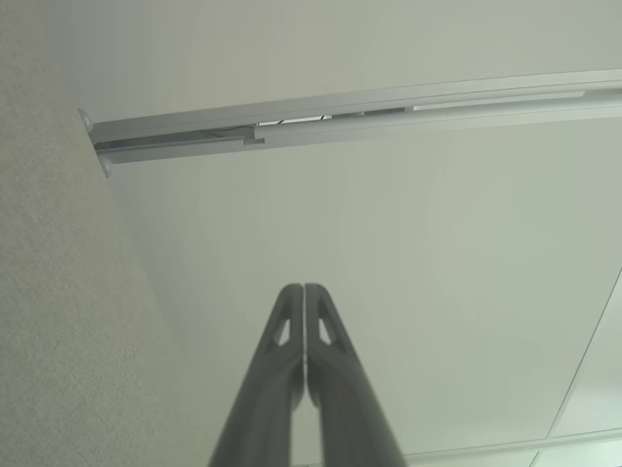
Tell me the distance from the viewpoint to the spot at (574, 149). The z-distance from the camera to the spot at (574, 149) is 67.4 cm.
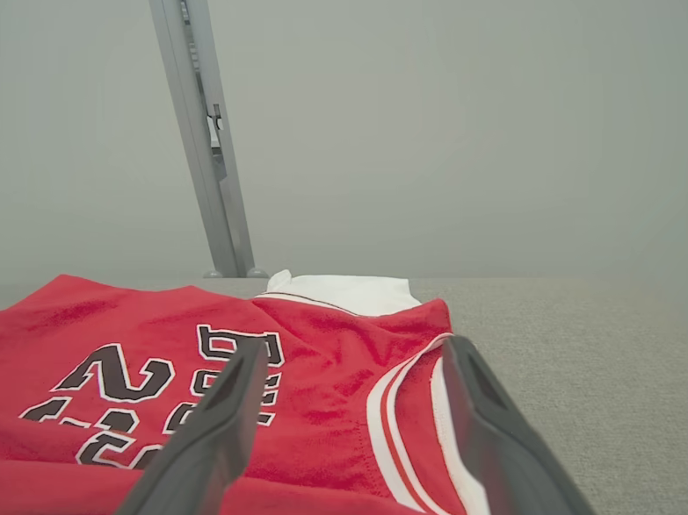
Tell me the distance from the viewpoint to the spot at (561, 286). The z-distance from the camera to the spot at (561, 286) is 40.3 cm.
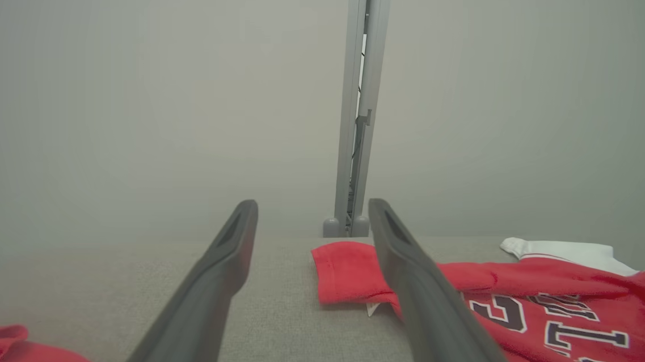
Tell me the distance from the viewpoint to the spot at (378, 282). The z-distance from the camera to the spot at (378, 282) is 26.2 cm.
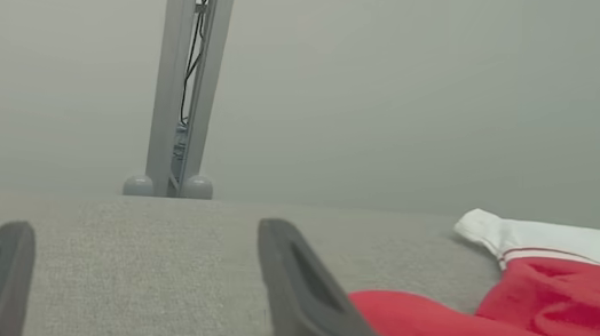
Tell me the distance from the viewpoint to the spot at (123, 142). The z-distance from the camera to the spot at (123, 142) is 64.7 cm.
